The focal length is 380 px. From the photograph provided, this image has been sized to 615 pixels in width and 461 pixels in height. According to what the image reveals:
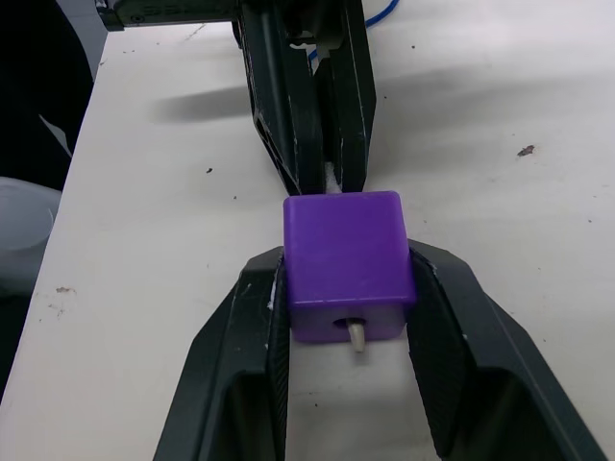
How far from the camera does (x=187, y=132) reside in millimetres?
137

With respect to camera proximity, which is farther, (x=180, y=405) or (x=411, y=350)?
(x=411, y=350)

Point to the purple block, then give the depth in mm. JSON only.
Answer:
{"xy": [346, 262], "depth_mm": 81}

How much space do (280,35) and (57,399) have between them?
0.110 metres

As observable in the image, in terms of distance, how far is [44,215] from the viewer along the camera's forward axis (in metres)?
0.279

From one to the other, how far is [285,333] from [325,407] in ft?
0.078

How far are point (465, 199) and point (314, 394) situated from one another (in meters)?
0.072

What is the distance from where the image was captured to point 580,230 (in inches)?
4.19

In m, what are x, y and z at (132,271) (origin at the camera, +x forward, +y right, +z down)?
(0.109, -0.051, 0.013)

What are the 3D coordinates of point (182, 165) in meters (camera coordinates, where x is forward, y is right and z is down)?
(0.129, -0.043, -0.021)

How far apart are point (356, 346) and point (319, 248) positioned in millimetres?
25

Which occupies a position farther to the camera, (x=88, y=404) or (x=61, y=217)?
(x=61, y=217)

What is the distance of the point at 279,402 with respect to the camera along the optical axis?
0.065 metres

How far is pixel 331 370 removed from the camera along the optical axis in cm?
9.2

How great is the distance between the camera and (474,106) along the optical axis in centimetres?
13.5

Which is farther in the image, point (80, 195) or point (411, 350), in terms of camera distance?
point (80, 195)

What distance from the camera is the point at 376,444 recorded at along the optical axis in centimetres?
8.3

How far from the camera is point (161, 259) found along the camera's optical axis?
0.110 meters
